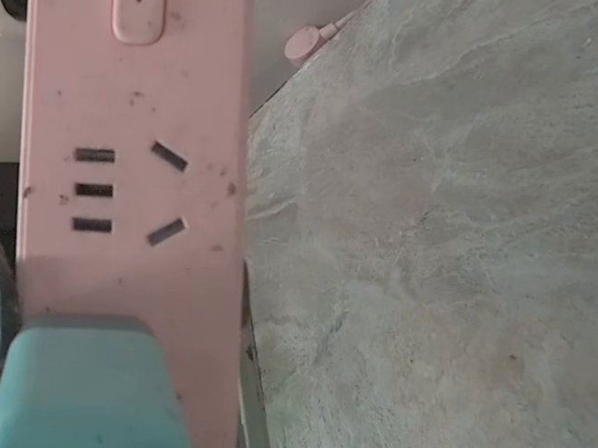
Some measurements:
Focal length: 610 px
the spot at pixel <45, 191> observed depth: 3.9 inches.
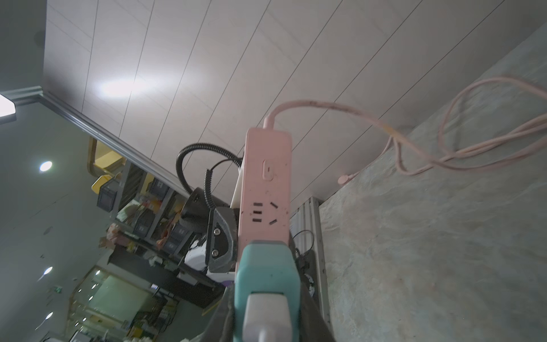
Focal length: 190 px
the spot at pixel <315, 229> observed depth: 22.3 inches.
